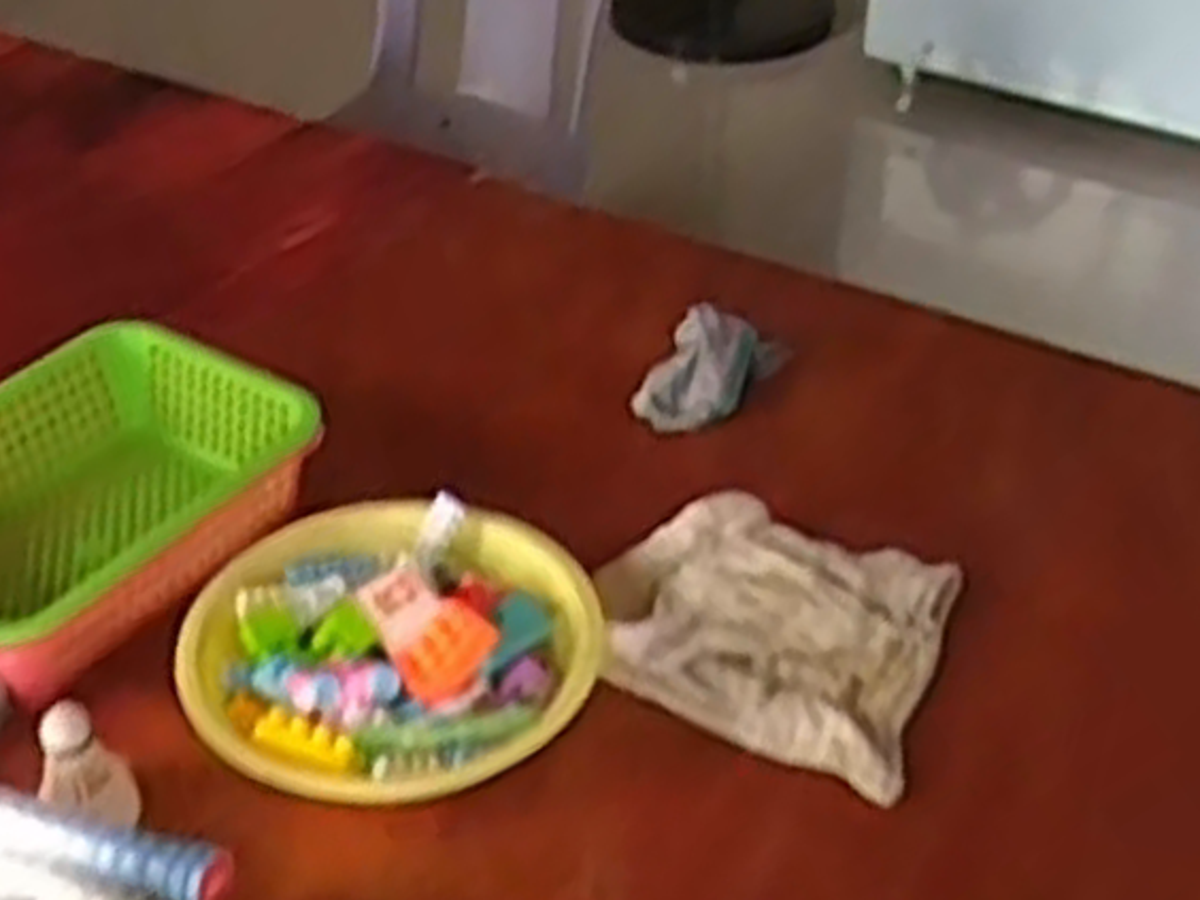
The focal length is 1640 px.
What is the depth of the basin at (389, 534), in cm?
102.1
